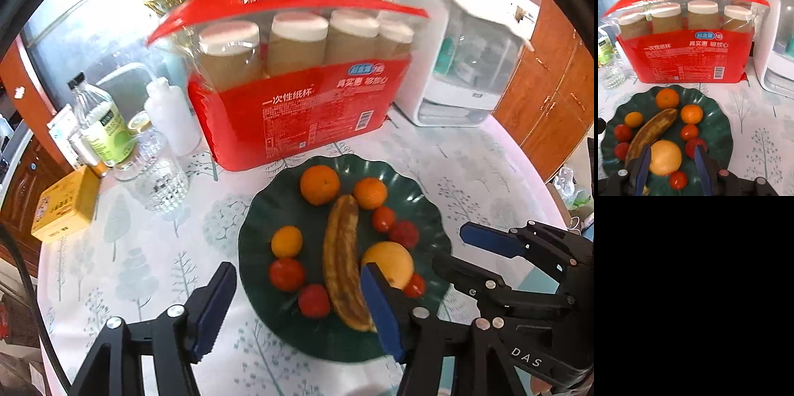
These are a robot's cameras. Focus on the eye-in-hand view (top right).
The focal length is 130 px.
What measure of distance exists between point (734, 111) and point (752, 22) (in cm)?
18.7

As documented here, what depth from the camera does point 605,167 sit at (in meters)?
0.157

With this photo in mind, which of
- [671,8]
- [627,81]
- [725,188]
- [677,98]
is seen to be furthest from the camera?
[627,81]

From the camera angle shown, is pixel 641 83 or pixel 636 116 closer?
pixel 636 116

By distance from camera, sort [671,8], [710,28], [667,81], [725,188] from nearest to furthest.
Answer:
[725,188], [671,8], [710,28], [667,81]

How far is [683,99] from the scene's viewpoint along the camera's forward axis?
267mm

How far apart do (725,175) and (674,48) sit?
0.228 meters

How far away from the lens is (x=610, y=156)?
0.584ft

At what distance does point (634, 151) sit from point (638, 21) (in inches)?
9.03

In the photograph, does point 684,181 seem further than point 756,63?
No

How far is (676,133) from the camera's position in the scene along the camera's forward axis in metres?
0.227

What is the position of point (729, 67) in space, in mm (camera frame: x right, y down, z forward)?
(76, -69, 279)

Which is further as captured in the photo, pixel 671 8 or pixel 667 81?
pixel 667 81

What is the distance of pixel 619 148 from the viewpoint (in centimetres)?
17.6

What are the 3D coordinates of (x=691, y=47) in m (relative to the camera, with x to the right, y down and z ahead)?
(-0.006, -0.098, 0.239)

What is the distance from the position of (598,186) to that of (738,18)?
0.280 meters

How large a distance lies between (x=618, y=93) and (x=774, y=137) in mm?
399

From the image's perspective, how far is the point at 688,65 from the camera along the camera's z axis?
0.906ft

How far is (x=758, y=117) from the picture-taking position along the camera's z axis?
25.9cm

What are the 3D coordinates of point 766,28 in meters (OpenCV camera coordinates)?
(0.161, -0.155, 0.227)

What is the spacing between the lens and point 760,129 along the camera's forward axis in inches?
9.38

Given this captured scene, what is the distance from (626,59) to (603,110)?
17.6 centimetres

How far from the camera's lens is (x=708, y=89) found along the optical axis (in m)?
0.312
